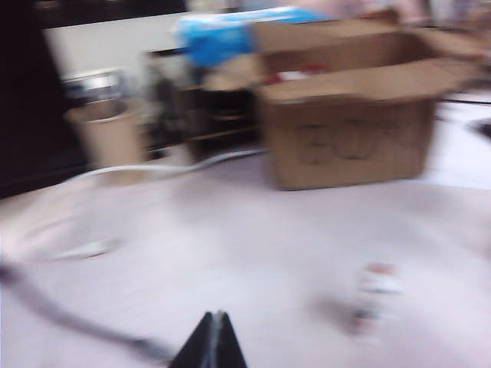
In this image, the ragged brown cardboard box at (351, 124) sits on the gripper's right.
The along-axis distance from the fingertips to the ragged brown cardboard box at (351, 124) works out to 28.8cm.
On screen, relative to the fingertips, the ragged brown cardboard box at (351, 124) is higher.
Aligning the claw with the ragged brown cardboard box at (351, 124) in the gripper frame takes 11.1cm to the right and 4.3cm down.
